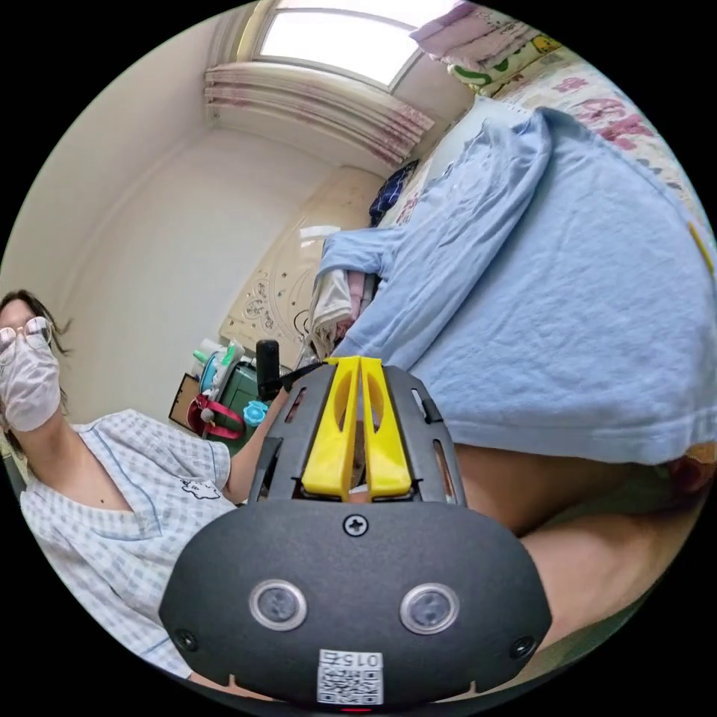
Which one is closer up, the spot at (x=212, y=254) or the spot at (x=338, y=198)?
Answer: the spot at (x=212, y=254)
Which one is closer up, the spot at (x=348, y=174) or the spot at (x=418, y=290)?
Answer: the spot at (x=418, y=290)
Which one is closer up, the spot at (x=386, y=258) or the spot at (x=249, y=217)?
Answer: the spot at (x=386, y=258)
